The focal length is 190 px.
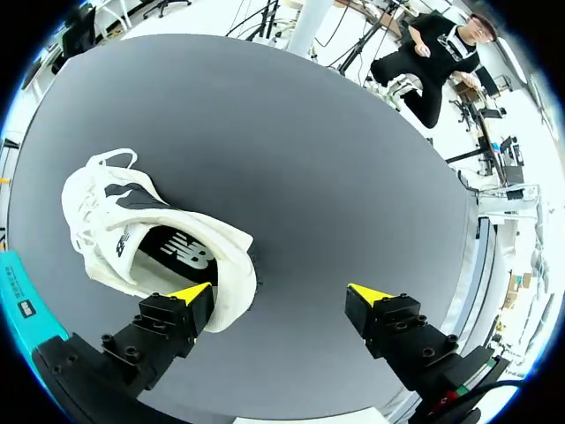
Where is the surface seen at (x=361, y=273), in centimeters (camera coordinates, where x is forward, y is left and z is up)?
(24.6, -11.8, -8.3)

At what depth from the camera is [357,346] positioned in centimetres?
24.2

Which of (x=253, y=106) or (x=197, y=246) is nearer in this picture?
(x=197, y=246)

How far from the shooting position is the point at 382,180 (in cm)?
26.3

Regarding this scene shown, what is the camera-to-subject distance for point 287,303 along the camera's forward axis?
22.2 cm

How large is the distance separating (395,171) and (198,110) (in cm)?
32.5

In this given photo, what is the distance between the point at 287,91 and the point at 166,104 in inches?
7.18

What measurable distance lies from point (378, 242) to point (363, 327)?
20.4cm

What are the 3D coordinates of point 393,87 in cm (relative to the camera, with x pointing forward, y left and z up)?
(105.4, -93.6, 107.8)

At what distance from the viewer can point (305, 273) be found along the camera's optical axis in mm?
228

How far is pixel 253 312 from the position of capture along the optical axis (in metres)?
0.21

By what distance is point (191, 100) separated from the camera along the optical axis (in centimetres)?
20.5

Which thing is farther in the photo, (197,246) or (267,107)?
(267,107)

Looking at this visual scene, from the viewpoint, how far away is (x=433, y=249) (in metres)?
0.29

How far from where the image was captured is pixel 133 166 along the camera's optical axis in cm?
18.6

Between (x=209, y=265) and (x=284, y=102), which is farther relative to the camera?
(x=284, y=102)

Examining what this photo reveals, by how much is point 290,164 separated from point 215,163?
9.4 centimetres

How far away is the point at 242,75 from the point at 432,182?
418 mm

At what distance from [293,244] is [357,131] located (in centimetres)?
20.3

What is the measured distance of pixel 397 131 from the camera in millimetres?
282

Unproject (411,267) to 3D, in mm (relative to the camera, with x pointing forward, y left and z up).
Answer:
(272, -241, -93)
